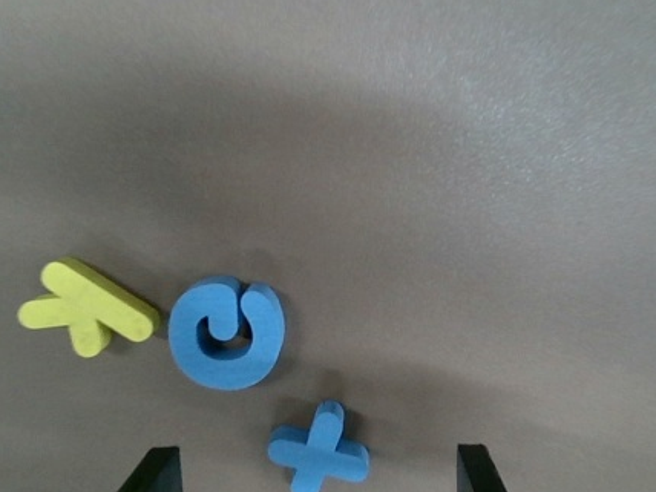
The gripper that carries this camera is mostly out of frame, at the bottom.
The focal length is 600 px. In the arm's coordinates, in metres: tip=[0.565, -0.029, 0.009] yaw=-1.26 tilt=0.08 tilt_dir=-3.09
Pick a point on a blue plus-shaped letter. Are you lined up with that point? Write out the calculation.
Blue plus-shaped letter: at (318, 449)
Going straight down, the gripper lands at: (320, 455)
Error right in the image ≈ 0.000 m
Error up in the image ≈ 0.002 m
Image right, in the arm's axes = (cos(yaw), sin(yaw)) = (cos(-1.26), sin(-1.26)) = (0.306, -0.952)
Image up, in the arm's axes = (-sin(yaw), cos(yaw)) = (0.952, 0.306)
Move = error right × image right + error up × image up = 0.000 × (0.306, -0.952) + 0.002 × (0.952, 0.306) = (0.002, 0.001) m
Target = tip + move = (0.565, -0.029) + (0.002, 0.001) = (0.567, -0.028) m
Distance to move = √(0.002² + 0.001²) = 0.002 m
Lined up (within 0.02 m)? 0.002 < 0.02, so yes
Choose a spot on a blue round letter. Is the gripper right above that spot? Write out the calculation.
Blue round letter: at (224, 331)
Going straight down, the gripper lands at: (320, 455)
Error right in the image ≈ -0.026 m
Error up in the image ≈ 0.038 m
Image right, in the arm's axes = (cos(yaw), sin(yaw)) = (cos(-1.26), sin(-1.26)) = (0.306, -0.952)
Image up, in the arm's axes = (-sin(yaw), cos(yaw)) = (0.952, 0.306)
Move = error right × image right + error up × image up = -0.026 × (0.306, -0.952) + 0.038 × (0.952, 0.306) = (0.028, 0.036) m
Target = tip + move = (0.565, -0.029) + (0.028, 0.036) = (0.593, 0.007) m
Distance to move = √(0.028² + 0.036²) = 0.046 m
Lined up (within 0.02 m)? 0.046 ≥ 0.02, so no
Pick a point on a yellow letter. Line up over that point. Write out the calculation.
Yellow letter: at (88, 310)
Going straight down, the gripper lands at: (320, 455)
Error right in the image ≈ -0.062 m
Error up in the image ≈ 0.044 m
Image right, in the arm's axes = (cos(yaw), sin(yaw)) = (cos(-1.26), sin(-1.26)) = (0.306, -0.952)
Image up, in the arm's axes = (-sin(yaw), cos(yaw)) = (0.952, 0.306)
Move = error right × image right + error up × image up = -0.062 × (0.306, -0.952) + 0.044 × (0.952, 0.306) = (0.023, 0.072) m
Target = tip + move = (0.565, -0.029) + (0.023, 0.072) = (0.588, 0.043) m
Distance to move = √(0.023² + 0.072²) = 0.076 m
Lined up before moving (within 0.02 m)? 0.076 ≥ 0.02, so no
